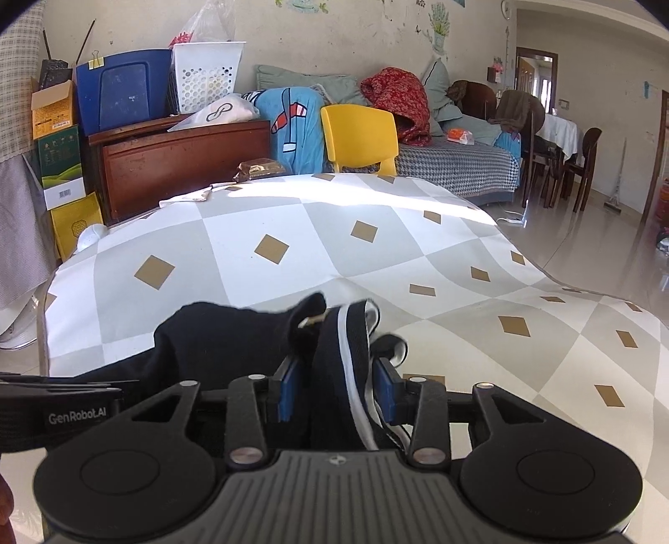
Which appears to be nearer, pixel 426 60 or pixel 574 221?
pixel 426 60

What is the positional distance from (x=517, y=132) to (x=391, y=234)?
177.5 centimetres

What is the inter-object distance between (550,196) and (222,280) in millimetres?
2649

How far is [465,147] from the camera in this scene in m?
1.403

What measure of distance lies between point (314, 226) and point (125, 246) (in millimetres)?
329

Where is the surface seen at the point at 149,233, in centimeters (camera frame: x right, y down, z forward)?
(-29.5, -9.0, 42.4)

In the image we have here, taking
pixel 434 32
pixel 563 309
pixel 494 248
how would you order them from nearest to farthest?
pixel 563 309
pixel 494 248
pixel 434 32

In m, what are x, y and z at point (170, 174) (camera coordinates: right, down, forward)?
(-0.380, -0.265, 0.608)

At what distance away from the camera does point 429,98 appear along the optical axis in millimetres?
1730

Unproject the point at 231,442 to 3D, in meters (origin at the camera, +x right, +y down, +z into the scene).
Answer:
(-0.023, 0.033, 0.060)

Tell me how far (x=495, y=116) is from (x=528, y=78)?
2614mm

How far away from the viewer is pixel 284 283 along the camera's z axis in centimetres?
46.8

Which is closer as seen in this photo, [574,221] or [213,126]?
[213,126]

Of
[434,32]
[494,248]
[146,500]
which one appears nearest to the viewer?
[146,500]

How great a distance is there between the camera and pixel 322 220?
0.567 meters

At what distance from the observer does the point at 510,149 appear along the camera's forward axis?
165.9 cm

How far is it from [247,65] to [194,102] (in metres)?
0.572

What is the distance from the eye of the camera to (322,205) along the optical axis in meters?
0.585

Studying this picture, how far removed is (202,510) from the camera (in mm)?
40

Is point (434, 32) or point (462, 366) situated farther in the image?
point (434, 32)

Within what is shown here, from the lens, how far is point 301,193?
0.583 meters

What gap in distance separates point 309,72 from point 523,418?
1.657m

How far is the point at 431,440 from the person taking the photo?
0.061 metres
